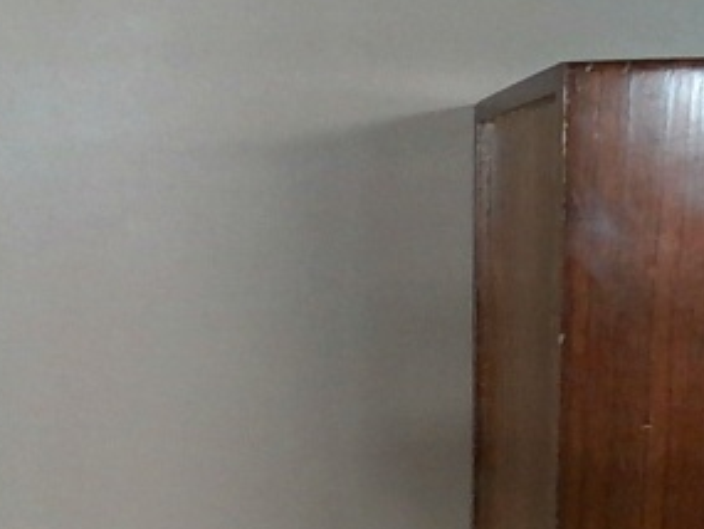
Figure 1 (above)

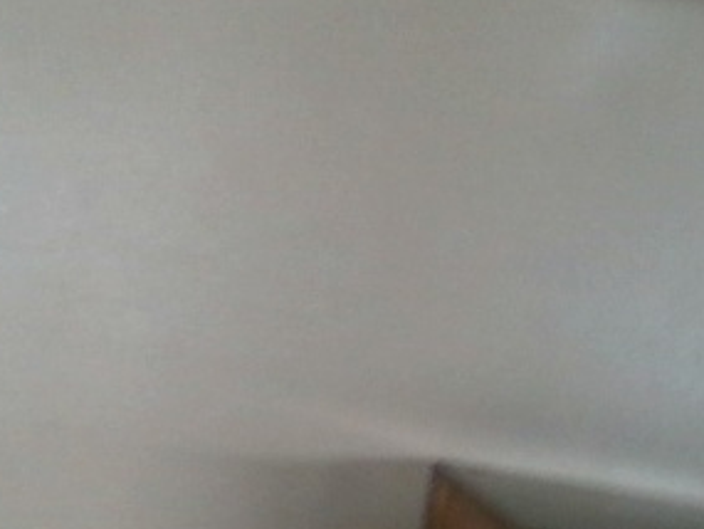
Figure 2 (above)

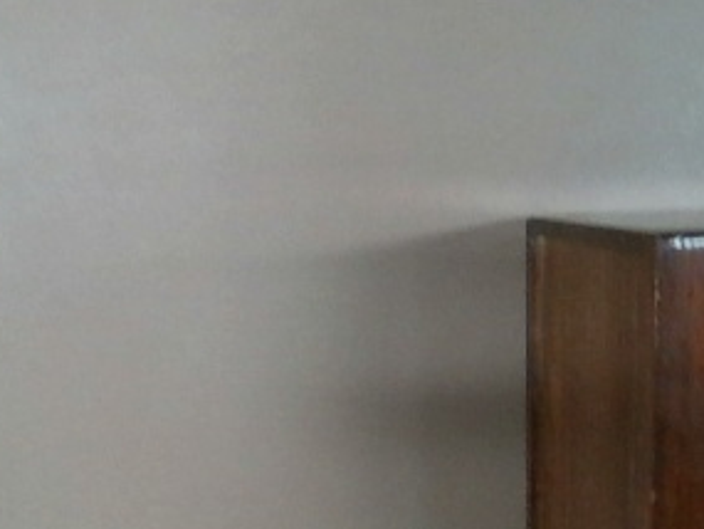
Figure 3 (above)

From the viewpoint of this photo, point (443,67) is 613 mm away.
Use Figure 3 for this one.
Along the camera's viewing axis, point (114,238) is 605 mm out.
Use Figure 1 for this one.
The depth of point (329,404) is 623 mm.
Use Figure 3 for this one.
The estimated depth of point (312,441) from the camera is 625 mm.
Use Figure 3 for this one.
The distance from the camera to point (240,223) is 611 mm.
